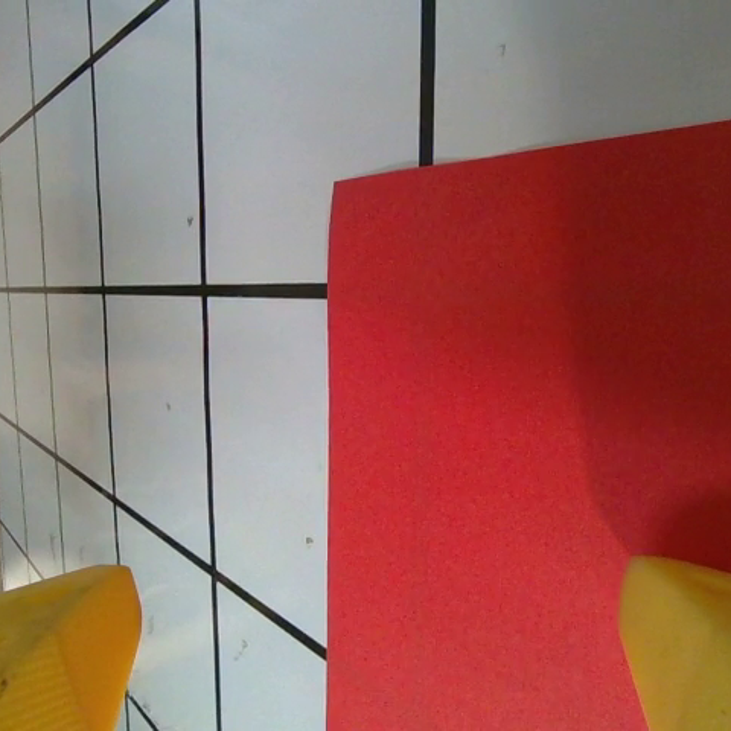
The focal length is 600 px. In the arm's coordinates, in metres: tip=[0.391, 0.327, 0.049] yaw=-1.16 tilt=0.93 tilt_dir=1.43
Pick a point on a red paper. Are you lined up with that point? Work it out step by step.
Red paper: at (562, 428)
Going straight down, the gripper lands at: (512, 543)
Error right in the image ≈ 0.011 m
Error up in the image ≈ 0.023 m
Image right, in the arm's axes = (cos(yaw), sin(yaw)) = (cos(-1.16), sin(-1.16)) = (0.399, -0.917)
Image up, in the arm's axes = (-sin(yaw), cos(yaw)) = (0.917, 0.399)
Move = error right × image right + error up × image up = 0.011 × (0.399, -0.917) + 0.023 × (0.917, 0.399) = (0.025, -0.001) m
New position = tip + move = (0.391, 0.327) + (0.025, -0.001) = (0.416, 0.326) m
Distance to move = √(0.025² + (-0.001)²) = 0.025 m
Lined up (within 0.02 m)? 0.025 ≥ 0.02, so no
